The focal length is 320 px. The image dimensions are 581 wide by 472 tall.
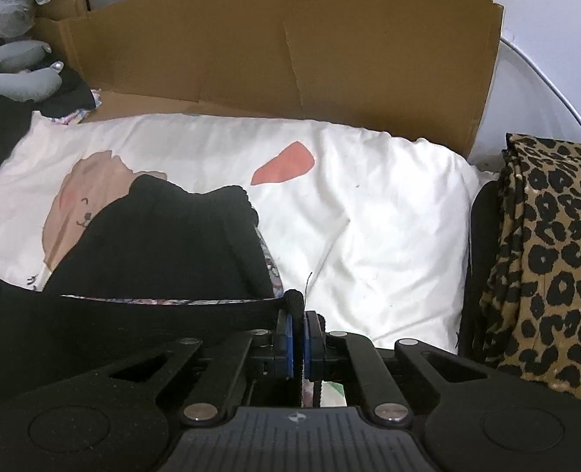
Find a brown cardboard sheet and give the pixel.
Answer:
(281,40)

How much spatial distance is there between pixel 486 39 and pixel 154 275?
369 millimetres

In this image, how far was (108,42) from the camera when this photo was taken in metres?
0.519

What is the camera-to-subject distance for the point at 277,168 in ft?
1.178

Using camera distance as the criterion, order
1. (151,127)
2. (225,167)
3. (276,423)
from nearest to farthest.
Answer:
1. (276,423)
2. (225,167)
3. (151,127)

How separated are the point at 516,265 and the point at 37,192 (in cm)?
58.6

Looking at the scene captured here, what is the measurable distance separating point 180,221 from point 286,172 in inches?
5.45

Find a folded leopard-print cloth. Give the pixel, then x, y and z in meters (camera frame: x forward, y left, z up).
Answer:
[564,272], at (0.158, -0.185, -0.024)

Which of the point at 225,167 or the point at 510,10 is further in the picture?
the point at 225,167

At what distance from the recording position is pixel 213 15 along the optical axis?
0.378m

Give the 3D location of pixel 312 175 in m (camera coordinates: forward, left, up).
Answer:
(0.342, -0.024, 0.065)

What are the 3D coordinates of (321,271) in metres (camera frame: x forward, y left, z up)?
(0.262, -0.025, -0.029)

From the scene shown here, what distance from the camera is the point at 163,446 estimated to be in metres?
0.045

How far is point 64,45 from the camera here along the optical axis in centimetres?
53.5

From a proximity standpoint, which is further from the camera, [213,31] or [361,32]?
[213,31]

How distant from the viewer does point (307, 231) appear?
0.966ft

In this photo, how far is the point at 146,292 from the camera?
23.3 cm

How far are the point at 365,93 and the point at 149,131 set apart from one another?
0.316 m

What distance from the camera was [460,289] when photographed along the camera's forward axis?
0.230m
